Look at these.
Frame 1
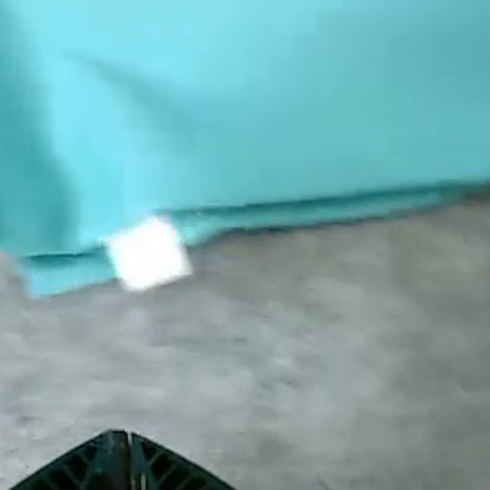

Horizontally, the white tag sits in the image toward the left.
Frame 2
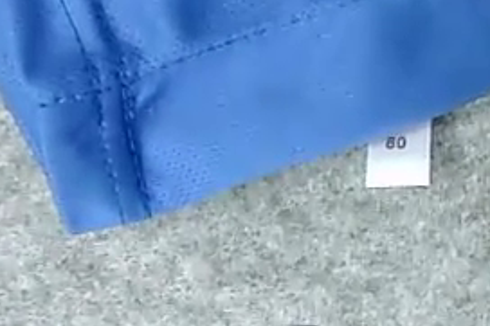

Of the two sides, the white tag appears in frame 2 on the right.
